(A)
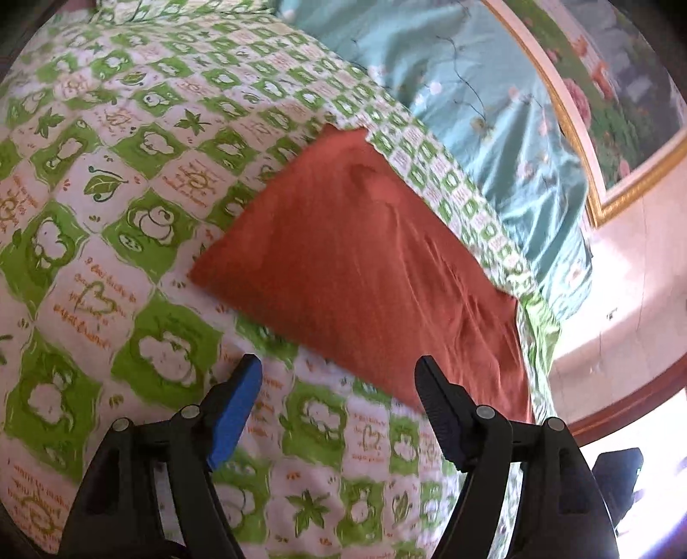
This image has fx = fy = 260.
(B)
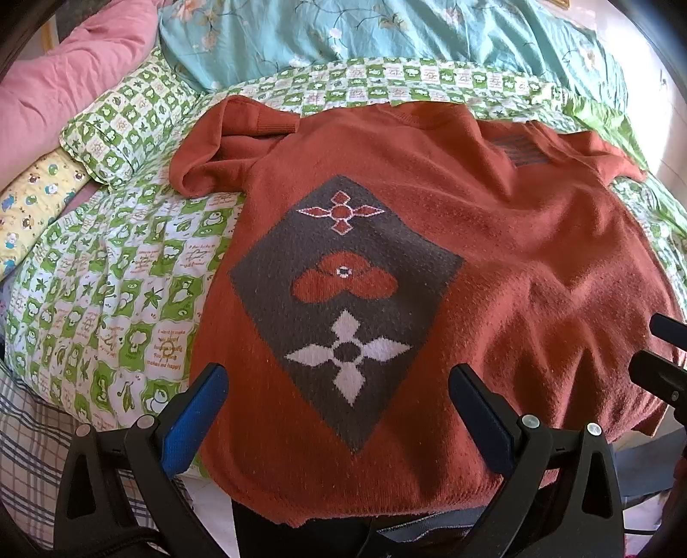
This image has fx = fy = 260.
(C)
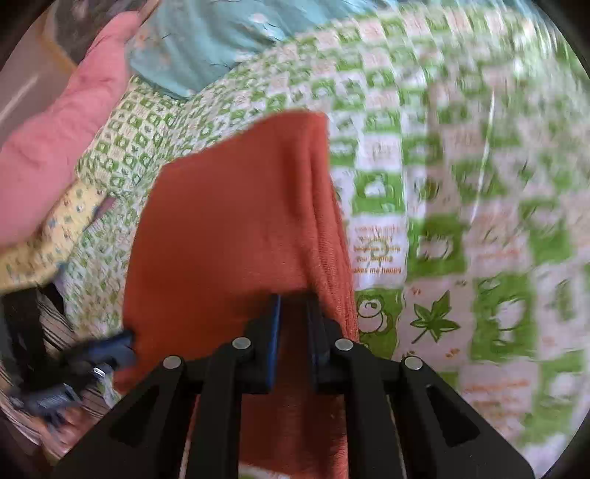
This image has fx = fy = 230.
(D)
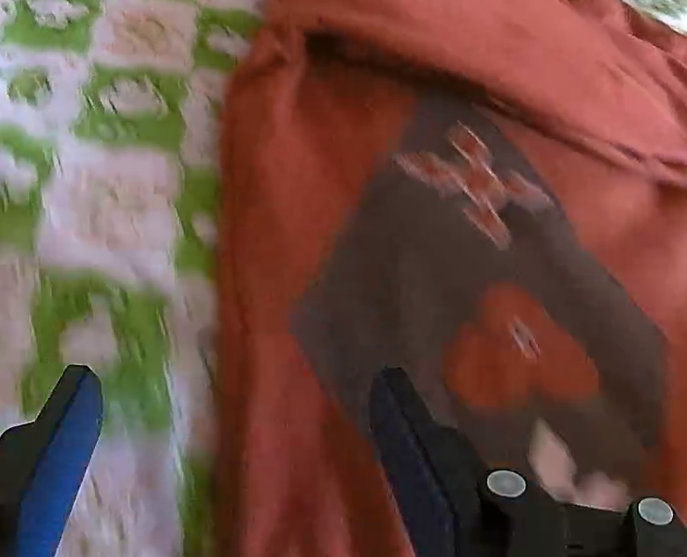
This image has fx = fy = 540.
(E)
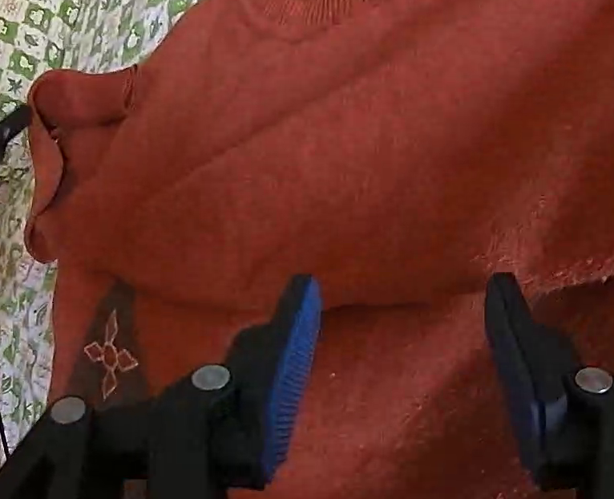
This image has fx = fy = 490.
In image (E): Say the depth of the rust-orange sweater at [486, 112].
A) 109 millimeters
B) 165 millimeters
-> B
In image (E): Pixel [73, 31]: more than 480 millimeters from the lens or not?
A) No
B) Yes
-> B
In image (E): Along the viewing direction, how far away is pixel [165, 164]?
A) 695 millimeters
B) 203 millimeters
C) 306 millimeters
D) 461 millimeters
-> C
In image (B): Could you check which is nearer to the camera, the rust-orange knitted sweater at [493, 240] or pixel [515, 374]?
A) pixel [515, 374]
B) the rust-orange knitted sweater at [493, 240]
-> A
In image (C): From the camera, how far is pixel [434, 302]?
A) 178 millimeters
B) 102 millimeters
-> B
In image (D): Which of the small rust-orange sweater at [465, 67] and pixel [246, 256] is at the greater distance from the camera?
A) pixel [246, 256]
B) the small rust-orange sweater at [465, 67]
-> B
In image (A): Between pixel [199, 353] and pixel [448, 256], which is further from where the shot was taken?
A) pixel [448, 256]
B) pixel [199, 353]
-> A
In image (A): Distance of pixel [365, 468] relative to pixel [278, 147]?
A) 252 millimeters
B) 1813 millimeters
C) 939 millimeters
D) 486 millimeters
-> A
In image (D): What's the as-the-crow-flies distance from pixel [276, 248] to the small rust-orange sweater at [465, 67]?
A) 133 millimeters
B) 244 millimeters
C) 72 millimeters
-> A
